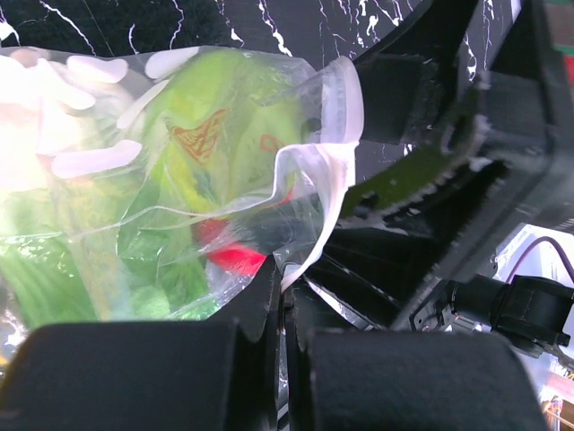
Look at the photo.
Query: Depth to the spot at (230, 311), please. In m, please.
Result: Somewhere near 0.086 m.
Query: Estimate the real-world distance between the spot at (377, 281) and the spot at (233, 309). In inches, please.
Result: About 2.5 in apart.
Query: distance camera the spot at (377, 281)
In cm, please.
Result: Roughly 13.0 cm.
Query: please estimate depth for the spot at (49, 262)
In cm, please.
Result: Around 21.5 cm.
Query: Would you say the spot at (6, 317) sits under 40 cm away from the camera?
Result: Yes.
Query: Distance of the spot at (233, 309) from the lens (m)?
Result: The depth is 0.087 m.
